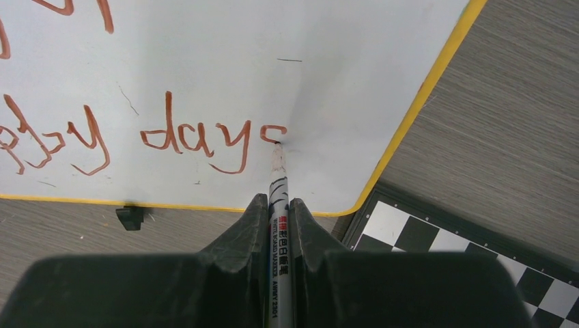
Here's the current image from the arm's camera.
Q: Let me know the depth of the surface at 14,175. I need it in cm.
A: 23.8 cm
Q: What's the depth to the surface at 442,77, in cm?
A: 28.7 cm
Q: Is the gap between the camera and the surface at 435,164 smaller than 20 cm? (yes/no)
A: no
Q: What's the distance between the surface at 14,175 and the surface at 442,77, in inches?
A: 15.3 in
